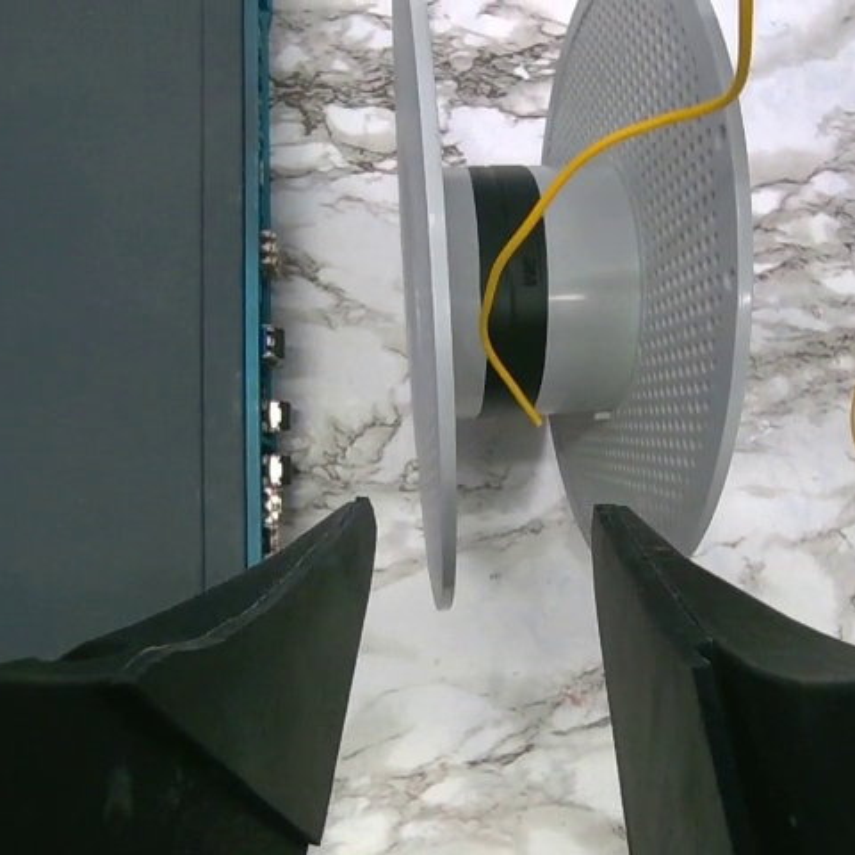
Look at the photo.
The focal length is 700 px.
Right or left: which way to slide the gripper toward the white perforated plastic spool seen at x=638, y=61?
Answer: right
8cm forward along the gripper axis — would that still leave it short of the white perforated plastic spool seen at x=638, y=61? (yes/no)
Answer: yes
